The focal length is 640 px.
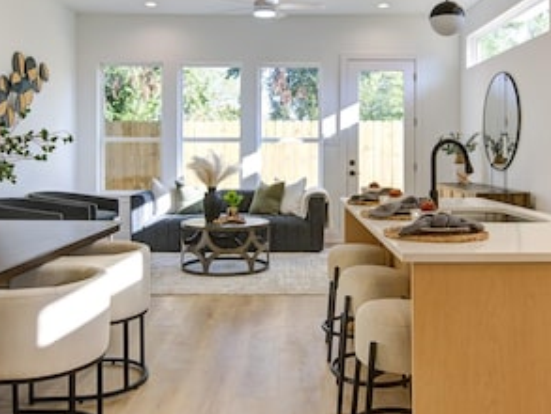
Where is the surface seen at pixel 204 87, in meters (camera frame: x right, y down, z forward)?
(-0.91, -1.54, 8.14)

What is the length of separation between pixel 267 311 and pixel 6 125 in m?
3.04

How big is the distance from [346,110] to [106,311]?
20.0 ft

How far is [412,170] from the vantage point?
318 inches

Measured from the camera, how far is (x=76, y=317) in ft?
7.12

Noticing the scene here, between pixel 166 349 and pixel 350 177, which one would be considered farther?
pixel 350 177

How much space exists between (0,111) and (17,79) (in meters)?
0.60

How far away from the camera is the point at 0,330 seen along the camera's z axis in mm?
2057

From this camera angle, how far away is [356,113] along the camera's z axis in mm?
8039

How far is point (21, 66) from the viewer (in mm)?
6330

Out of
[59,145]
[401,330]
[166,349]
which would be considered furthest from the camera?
[59,145]

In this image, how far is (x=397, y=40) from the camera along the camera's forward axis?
7.91m

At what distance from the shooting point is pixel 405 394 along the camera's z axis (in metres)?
3.03

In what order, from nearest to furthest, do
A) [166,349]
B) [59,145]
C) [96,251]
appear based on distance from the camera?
[96,251] → [166,349] → [59,145]

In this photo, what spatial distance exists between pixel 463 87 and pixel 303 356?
5.40 m

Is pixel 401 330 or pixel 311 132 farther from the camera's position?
pixel 311 132

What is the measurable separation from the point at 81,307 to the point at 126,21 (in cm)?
657

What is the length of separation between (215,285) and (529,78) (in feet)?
11.1

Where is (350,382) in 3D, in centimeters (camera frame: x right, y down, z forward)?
(37, 84, 312)

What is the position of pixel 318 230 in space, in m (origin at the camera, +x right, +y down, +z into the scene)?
(0.49, 0.25, 7.14)

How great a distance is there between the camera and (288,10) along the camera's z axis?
21.3 feet

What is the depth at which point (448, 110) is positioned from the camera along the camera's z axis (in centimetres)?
800

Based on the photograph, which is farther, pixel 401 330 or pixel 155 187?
pixel 155 187
